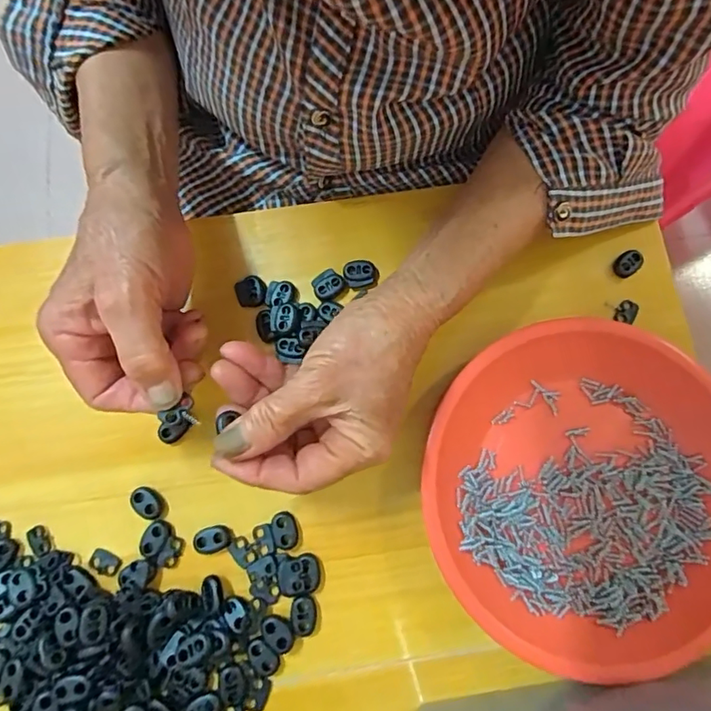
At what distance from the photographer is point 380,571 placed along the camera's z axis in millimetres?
320

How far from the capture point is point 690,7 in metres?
0.205

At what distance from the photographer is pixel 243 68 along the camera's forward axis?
0.297 meters

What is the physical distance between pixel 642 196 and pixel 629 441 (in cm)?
15.8

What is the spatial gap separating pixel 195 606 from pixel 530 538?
201 millimetres

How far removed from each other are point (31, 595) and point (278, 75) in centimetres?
33.2

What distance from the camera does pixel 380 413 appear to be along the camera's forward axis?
0.857ft

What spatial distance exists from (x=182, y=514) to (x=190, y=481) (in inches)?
0.77

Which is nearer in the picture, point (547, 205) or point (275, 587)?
point (547, 205)

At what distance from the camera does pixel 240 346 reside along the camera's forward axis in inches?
11.13

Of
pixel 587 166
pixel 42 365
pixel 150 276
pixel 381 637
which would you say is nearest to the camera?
pixel 150 276

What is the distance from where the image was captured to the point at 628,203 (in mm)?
309

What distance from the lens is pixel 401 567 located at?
31.8 cm

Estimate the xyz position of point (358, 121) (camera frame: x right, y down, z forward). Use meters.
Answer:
(0.002, -0.136, 0.289)

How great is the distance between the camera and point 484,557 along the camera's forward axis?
0.301m

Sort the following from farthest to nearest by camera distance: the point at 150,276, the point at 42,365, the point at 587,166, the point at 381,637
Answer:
the point at 42,365, the point at 381,637, the point at 587,166, the point at 150,276

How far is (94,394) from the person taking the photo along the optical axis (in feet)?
0.916

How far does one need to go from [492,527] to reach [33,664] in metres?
0.271

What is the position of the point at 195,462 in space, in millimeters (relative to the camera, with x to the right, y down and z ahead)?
(-101, 68, 344)

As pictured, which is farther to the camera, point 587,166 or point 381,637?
point 381,637

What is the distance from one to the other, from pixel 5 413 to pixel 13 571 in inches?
3.87

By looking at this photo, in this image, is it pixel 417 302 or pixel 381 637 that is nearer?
pixel 417 302

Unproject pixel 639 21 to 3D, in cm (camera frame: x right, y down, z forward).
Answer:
(13.2, -15.5, 21.8)
